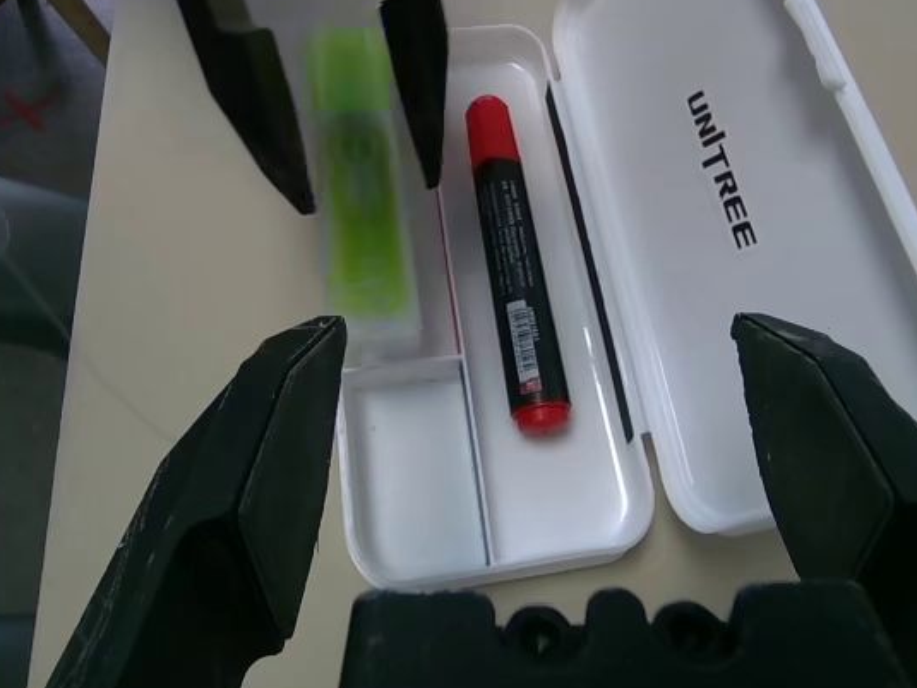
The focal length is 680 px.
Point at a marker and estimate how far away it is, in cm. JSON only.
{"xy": [520, 277], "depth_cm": 21.3}
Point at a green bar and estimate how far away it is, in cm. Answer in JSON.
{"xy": [365, 217], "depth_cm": 20.0}
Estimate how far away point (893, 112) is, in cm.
28.2
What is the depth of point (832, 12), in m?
0.30
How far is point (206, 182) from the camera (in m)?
0.23
